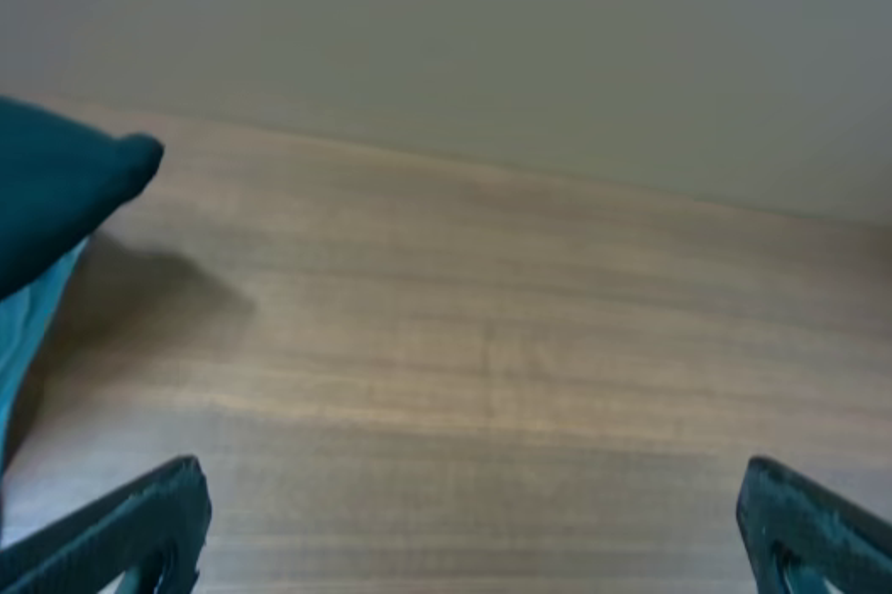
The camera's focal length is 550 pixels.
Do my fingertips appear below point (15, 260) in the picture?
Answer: Yes.
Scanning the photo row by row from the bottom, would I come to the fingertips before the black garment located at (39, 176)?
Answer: Yes.
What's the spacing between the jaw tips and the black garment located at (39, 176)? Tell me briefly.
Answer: The Euclidean distance from the gripper fingertips to the black garment located at (39, 176) is 301mm.
